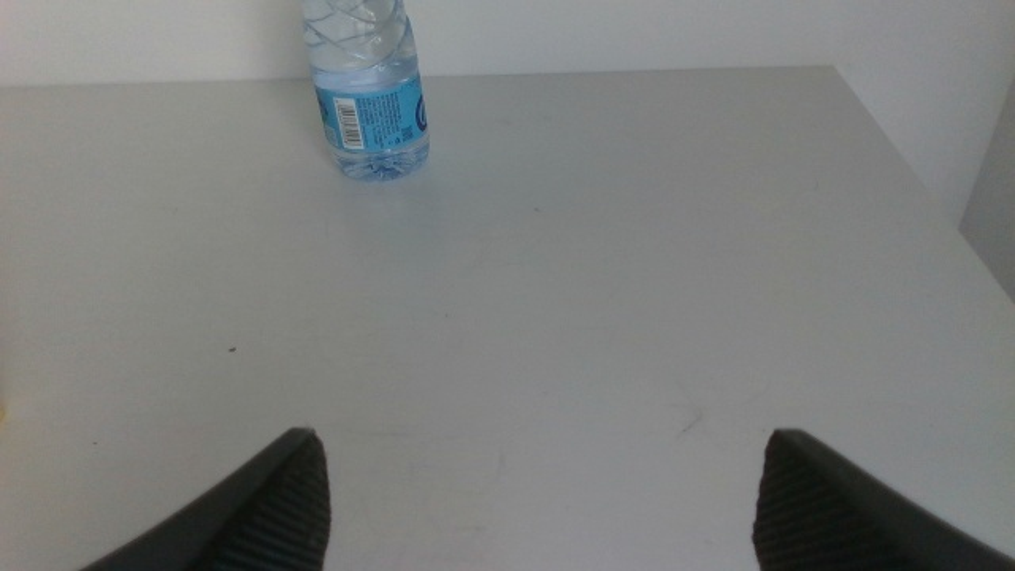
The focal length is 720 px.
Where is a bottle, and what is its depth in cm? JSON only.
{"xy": [357, 30], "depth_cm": 41.2}
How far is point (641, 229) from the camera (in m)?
0.410
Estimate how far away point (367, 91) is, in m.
0.427
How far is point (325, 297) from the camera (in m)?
0.375
